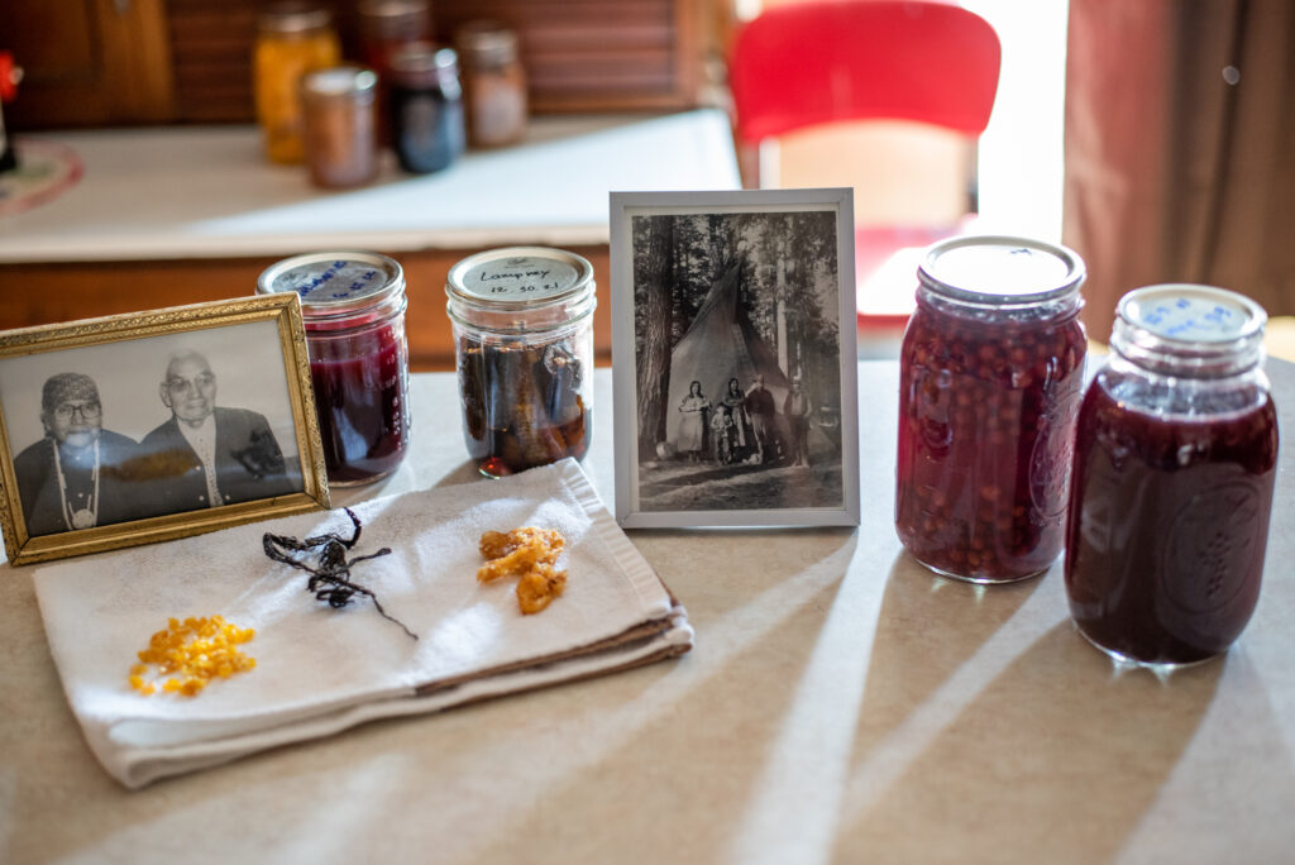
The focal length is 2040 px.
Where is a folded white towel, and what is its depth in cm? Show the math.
Position in the image: (357, 636)
Edge pixels: (61, 667), (651, 574)
Size in the image = √((651 − 61)² + (667 − 574)²) = 597 px
Physical size ≈ 29.8 cm
Depth = focal length × physical size / size in the image = 2040 × 29.8 / 597 = 101.8 cm
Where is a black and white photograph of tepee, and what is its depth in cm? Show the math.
Position in the image: (742, 367)
Edge pixels: (740, 194), (750, 522)
Size in the image = √((750 − 740)² + (522 − 194)²) = 328 px
Physical size ≈ 17.8 cm
Depth = focal length × physical size / size in the image = 2040 × 17.8 / 328 = 110.7 cm
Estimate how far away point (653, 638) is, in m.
1.016
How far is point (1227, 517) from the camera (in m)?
0.949
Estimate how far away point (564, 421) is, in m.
1.158
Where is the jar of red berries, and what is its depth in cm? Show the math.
Position in the image: (988, 409)
Edge pixels: (975, 582), (1004, 237)
Size in the image = √((1004 − 975)² + (582 − 237)²) = 346 px
Physical size ≈ 17.3 cm
Depth = focal length × physical size / size in the image = 2040 × 17.3 / 346 = 102.0 cm
